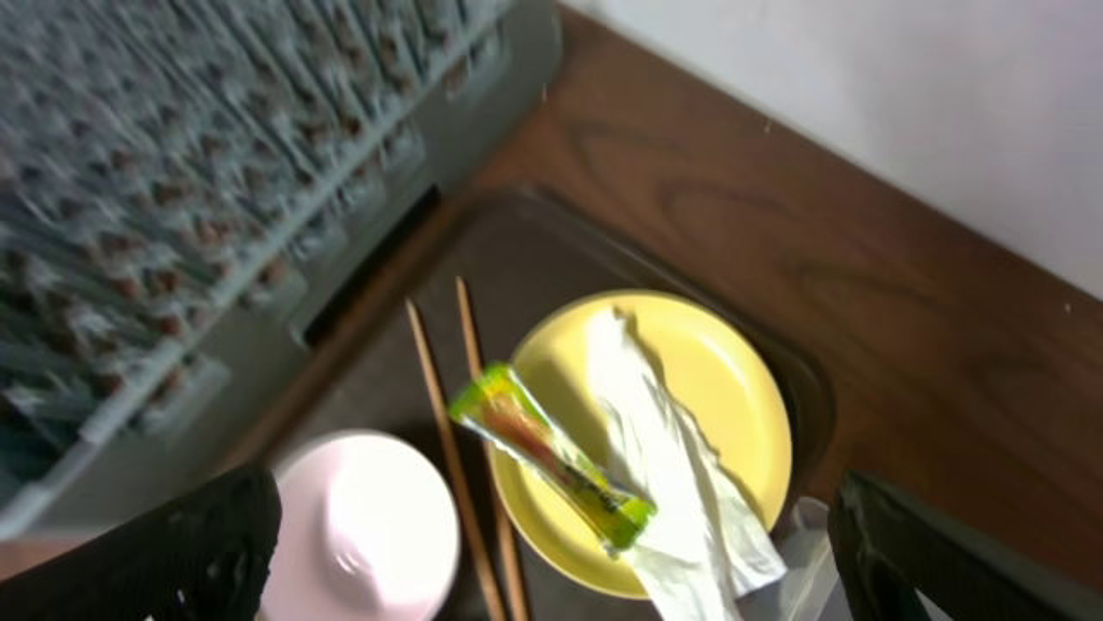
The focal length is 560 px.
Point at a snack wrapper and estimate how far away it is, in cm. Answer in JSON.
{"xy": [495, 407], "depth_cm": 34.7}
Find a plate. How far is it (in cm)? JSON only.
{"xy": [714, 371], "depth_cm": 37.4}
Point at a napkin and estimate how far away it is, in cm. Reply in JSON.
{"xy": [702, 558], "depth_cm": 31.5}
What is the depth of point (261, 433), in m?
0.383
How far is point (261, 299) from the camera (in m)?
0.334
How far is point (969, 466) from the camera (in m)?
0.349
